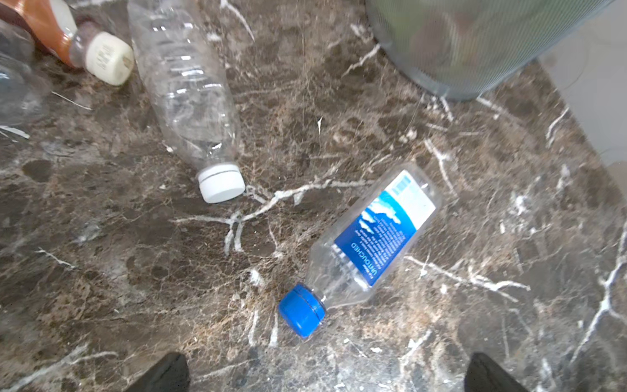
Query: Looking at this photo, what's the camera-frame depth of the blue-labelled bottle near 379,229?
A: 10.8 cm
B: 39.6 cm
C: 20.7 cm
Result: C
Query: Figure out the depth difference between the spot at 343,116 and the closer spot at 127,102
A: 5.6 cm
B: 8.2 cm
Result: A
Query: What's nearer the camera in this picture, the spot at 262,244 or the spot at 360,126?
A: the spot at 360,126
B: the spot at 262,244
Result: B
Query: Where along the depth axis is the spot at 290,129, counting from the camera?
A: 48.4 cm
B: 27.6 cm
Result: B
